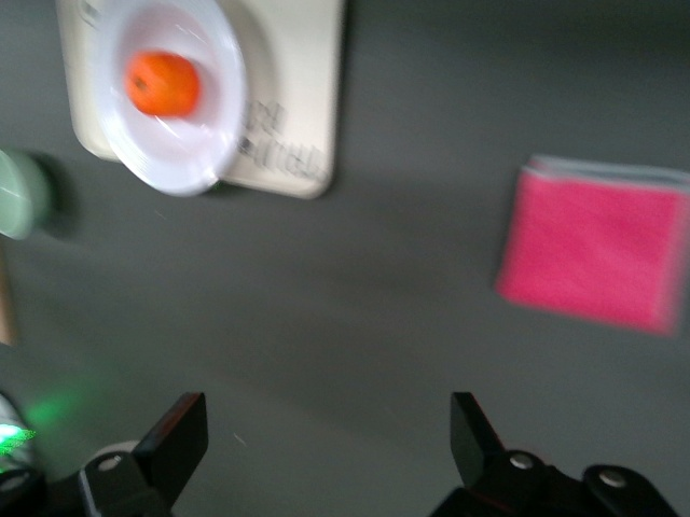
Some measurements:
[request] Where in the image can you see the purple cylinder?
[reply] Not in the image
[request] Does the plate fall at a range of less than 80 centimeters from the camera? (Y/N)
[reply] Y
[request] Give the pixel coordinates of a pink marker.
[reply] Not found
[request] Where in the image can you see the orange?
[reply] (163, 85)
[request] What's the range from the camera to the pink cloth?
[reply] 32.3 centimeters
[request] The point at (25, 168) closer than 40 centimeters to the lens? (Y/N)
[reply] N
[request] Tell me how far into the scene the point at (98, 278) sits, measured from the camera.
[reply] 64.0 centimeters
